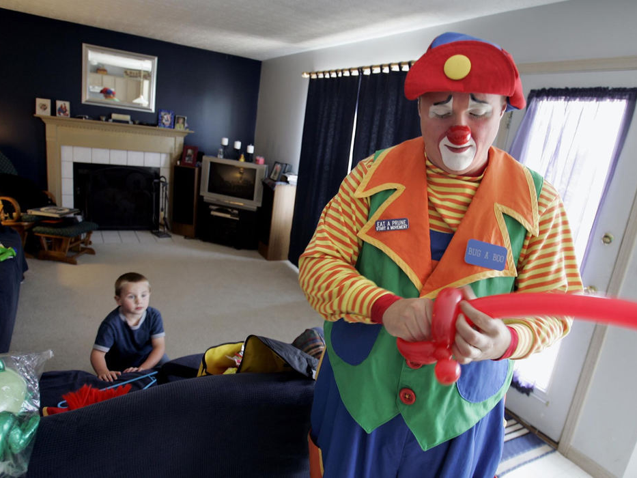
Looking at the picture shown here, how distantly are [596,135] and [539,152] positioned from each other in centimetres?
32

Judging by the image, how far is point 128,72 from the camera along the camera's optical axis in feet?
17.7

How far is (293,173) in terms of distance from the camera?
5270 millimetres

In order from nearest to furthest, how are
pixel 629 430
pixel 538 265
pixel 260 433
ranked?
pixel 538 265 → pixel 260 433 → pixel 629 430

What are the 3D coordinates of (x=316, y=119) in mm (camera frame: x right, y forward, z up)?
(-19, 4536, 1263)

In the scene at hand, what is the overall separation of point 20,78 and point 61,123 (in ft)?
2.03

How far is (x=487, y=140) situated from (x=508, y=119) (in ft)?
6.85

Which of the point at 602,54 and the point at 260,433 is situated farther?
the point at 602,54

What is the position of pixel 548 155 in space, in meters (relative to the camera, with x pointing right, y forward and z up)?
(1.29, 2.39, 0.47)

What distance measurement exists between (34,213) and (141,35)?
8.59 feet

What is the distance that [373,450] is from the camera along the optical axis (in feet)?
2.66

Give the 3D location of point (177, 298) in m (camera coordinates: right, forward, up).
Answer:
(-1.21, 3.68, -0.51)

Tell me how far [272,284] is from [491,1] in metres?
3.02

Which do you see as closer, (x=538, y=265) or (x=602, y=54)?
(x=538, y=265)

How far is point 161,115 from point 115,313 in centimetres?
420

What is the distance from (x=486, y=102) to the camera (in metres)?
0.74

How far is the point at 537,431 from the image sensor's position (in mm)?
2419

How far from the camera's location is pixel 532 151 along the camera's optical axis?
8.15 feet

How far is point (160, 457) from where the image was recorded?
1.14 metres

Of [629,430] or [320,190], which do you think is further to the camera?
[320,190]

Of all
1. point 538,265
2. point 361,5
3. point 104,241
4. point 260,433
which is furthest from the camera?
point 104,241

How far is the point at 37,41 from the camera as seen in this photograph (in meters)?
4.88

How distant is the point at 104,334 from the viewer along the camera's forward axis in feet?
6.46
